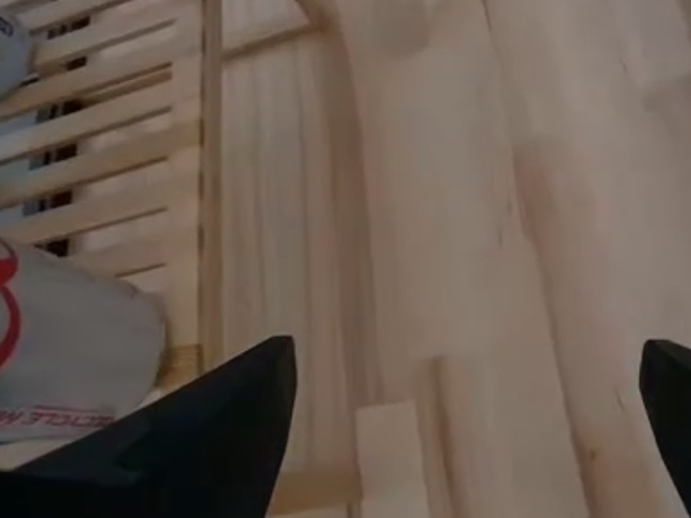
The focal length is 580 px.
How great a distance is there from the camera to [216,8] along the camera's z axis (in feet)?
1.037

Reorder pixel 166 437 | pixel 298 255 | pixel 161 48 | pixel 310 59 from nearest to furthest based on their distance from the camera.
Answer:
pixel 166 437, pixel 161 48, pixel 298 255, pixel 310 59

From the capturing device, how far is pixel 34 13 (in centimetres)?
35.9

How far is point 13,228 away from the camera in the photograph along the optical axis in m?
0.305

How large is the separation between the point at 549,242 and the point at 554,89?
118 millimetres

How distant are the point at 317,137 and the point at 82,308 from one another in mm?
292

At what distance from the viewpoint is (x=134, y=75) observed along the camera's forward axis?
0.312 metres

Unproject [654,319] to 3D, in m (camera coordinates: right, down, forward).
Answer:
(0.188, 0.037, 0.326)

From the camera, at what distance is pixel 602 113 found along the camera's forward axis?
381 mm

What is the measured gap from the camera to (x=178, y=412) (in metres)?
0.075

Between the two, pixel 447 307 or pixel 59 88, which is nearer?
pixel 59 88

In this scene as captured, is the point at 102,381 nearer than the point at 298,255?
Yes

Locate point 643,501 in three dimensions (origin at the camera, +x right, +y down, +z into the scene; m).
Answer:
(0.167, 0.136, 0.299)

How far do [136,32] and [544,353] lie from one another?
0.960 feet

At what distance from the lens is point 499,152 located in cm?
40.3

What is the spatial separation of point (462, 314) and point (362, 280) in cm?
7.7

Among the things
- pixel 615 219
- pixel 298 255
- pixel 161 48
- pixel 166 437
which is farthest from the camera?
pixel 298 255

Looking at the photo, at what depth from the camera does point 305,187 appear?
45.7 cm

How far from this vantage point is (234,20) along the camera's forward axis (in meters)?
0.546

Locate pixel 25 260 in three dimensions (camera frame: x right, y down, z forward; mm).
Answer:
(-99, 1, 197)

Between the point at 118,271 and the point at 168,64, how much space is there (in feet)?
0.358

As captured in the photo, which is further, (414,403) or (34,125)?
(414,403)

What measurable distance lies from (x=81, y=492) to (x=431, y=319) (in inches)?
13.44
